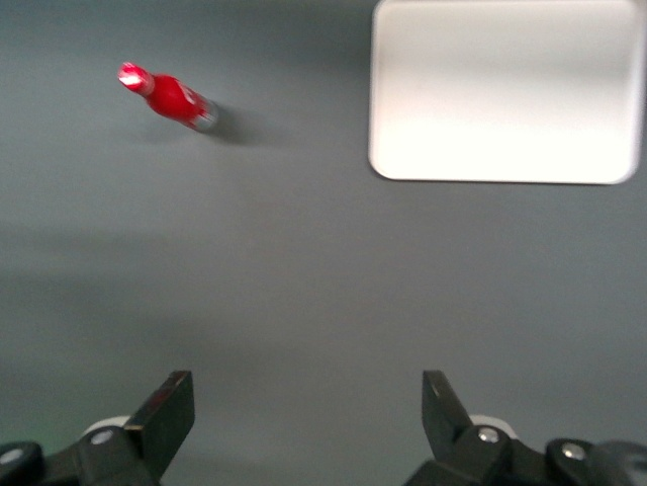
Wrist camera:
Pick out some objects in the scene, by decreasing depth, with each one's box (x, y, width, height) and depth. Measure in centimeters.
- white tray: [369, 0, 278, 184]; 56.1 cm
- red bottle: [118, 63, 100, 69]; 46.8 cm

